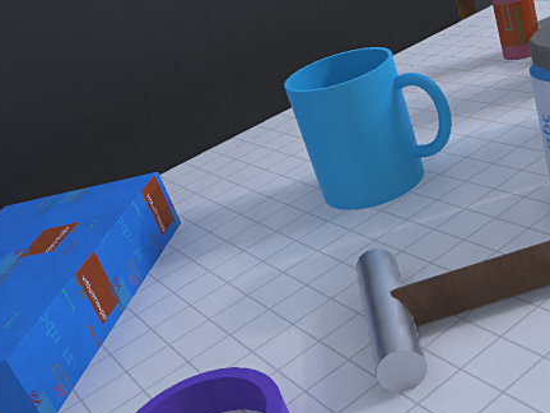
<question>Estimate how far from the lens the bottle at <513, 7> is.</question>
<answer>roughly 75.6 cm</answer>
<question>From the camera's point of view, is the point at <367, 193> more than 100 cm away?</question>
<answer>no</answer>
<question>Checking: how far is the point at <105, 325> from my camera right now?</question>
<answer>roughly 55.4 cm</answer>
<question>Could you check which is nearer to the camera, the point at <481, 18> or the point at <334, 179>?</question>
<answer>the point at <334, 179></answer>
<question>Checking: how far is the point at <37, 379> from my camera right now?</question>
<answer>roughly 48.0 cm</answer>
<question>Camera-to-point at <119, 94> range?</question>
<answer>roughly 102.4 cm</answer>
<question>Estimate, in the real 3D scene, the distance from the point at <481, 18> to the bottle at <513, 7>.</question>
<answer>roughly 21.3 cm</answer>
